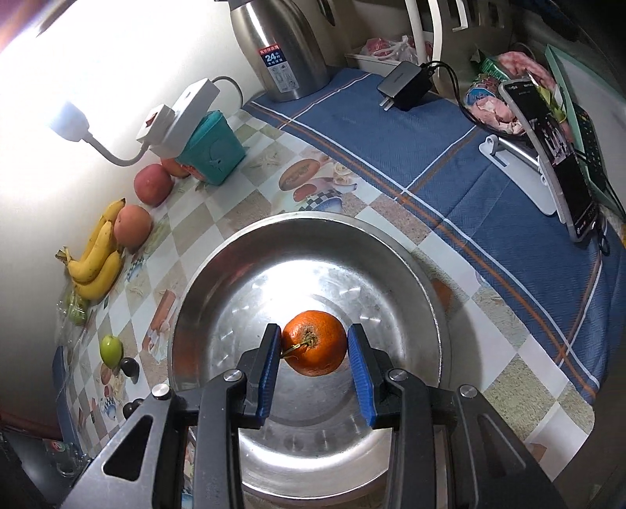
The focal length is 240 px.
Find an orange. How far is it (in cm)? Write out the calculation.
Pixel: (313, 338)
Edges: (314, 310), (314, 376)
Size in pixels = 376 - 310 = 66 px
Actual size: about 3.5 cm
Distance = focal length * actual size / size in pixels = 240 * 3.5 / 66 = 12.7 cm
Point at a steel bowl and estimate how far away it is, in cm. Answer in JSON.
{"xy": [316, 451], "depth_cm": 15.0}
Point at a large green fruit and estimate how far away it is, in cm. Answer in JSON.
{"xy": [112, 349], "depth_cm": 24.3}
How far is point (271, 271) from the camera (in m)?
0.222
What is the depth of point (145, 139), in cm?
19.1
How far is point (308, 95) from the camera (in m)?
0.342
